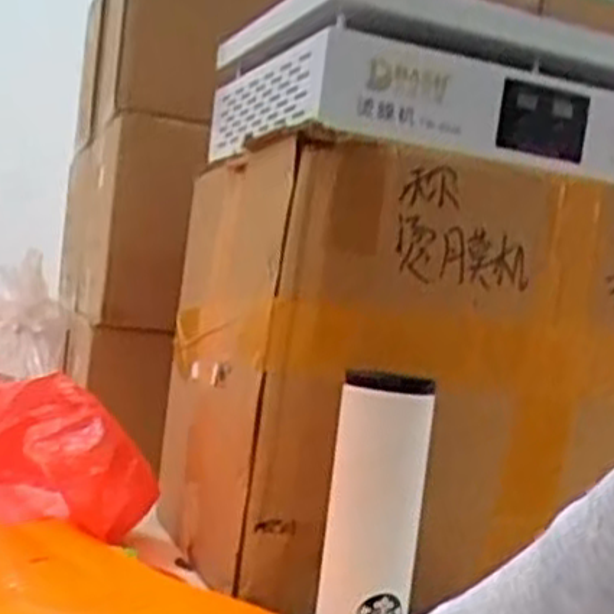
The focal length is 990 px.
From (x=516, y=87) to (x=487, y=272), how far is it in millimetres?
174

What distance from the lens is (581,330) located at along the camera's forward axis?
859 millimetres

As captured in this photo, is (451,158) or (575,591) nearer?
(575,591)

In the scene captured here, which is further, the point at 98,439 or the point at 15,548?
the point at 98,439

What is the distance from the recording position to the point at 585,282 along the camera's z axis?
0.849m

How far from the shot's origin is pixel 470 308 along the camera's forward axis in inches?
31.94

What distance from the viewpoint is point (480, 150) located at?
0.838m

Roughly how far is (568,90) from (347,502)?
426mm

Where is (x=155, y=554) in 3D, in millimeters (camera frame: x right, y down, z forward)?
(-156, 254, 1000)

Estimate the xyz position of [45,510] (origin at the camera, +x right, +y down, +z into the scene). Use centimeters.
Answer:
(-24.5, 19.1, 91.2)

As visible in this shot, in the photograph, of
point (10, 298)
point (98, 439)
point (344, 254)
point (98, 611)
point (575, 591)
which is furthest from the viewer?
point (10, 298)

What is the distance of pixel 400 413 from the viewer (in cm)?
71.7

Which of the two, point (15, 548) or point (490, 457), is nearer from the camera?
point (15, 548)

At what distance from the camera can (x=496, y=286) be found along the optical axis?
81.8 cm

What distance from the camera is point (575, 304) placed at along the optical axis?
2.791 ft

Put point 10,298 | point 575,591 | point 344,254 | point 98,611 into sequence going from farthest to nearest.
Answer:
point 10,298
point 344,254
point 98,611
point 575,591

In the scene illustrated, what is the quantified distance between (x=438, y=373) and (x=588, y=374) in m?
0.151

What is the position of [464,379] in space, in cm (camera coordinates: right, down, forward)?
(13.1, 6.0, 82.4)

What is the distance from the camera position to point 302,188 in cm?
78.7

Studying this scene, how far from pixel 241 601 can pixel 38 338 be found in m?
0.794

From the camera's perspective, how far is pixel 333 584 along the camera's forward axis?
2.382ft

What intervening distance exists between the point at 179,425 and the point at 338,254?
1.128 ft

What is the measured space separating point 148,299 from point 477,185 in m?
0.578
